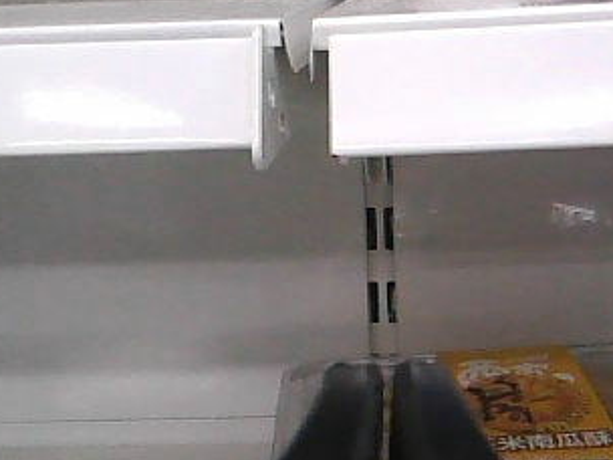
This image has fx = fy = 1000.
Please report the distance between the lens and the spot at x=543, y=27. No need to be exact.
About 0.22 m.
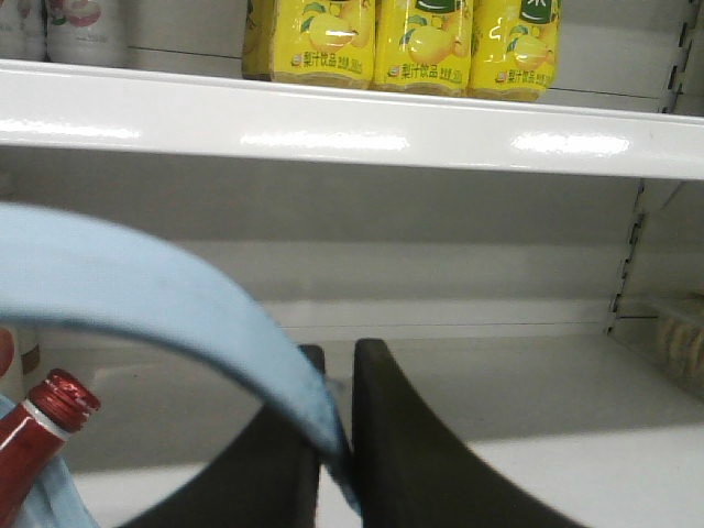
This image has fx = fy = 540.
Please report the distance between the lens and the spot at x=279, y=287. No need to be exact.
About 0.63 m.
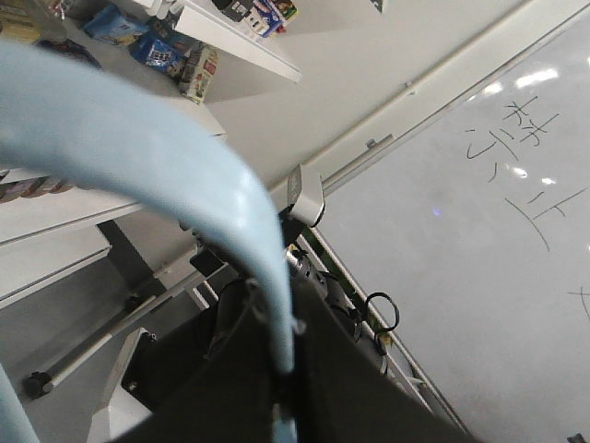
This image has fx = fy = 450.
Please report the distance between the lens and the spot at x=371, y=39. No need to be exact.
About 1.33 m.
